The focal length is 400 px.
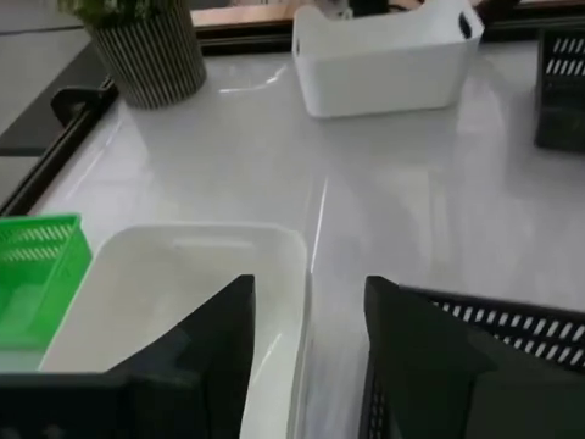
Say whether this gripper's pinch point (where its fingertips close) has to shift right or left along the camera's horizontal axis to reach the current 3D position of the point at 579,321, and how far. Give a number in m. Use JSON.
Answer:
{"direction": "right", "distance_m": 0.168}

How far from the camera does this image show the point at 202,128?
19.65 inches

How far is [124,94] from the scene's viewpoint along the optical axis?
0.534 meters

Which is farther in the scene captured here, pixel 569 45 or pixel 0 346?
pixel 569 45

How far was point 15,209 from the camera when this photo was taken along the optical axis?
17.07 inches

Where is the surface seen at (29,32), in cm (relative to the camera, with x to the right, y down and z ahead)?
(-207.5, -147.8, 300.7)

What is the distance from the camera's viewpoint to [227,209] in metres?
0.406

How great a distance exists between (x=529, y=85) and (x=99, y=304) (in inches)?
19.73

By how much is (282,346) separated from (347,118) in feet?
0.933

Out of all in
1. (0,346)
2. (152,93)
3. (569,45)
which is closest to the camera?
(0,346)

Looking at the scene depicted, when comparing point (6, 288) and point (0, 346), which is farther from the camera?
point (6, 288)

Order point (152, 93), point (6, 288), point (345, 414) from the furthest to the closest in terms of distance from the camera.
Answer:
point (152, 93)
point (6, 288)
point (345, 414)

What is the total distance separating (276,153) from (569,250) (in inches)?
11.50

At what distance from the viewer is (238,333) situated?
7.7cm

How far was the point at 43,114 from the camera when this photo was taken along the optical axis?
2208 mm

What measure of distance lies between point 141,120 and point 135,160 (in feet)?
0.271

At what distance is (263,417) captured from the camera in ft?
0.903

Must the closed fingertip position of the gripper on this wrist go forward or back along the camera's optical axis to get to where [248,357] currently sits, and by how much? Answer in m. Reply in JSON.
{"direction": "back", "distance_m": 0.021}

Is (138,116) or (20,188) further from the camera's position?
(138,116)

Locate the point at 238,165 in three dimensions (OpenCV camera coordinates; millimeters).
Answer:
(-62, -61, 446)

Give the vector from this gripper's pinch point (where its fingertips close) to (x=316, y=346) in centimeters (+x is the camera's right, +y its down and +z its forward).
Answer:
(1.3, 7.8, 19.4)

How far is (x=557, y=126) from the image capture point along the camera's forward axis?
373mm

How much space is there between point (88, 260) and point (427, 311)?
361 millimetres

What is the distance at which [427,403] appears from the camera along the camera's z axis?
72 millimetres

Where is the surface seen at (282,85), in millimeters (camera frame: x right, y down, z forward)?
(-15, -181, 536)

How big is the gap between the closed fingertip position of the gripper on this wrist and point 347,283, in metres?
0.232

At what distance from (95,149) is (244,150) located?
0.206 metres
